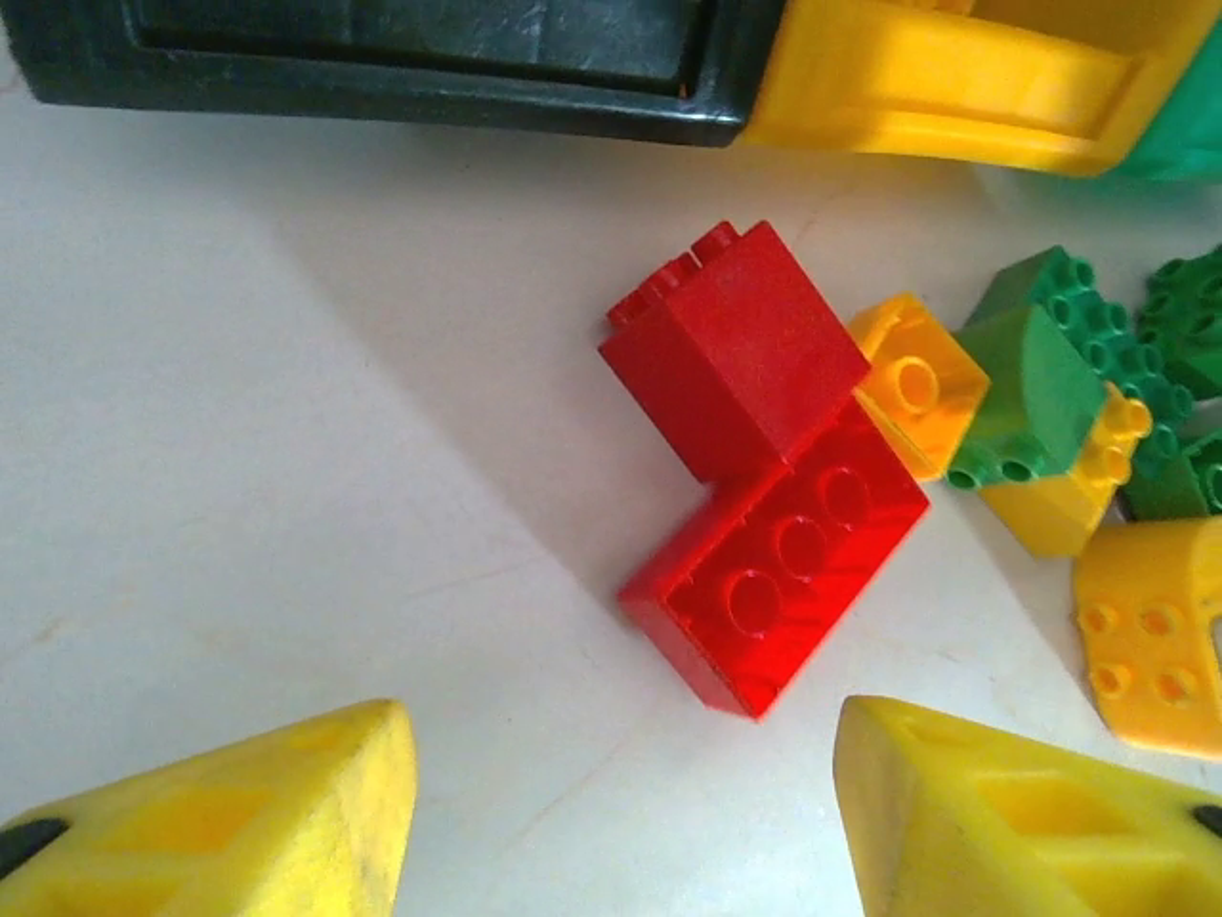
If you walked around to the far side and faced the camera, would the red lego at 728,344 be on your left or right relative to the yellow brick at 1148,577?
right
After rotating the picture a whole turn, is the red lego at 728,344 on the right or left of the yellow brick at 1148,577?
left
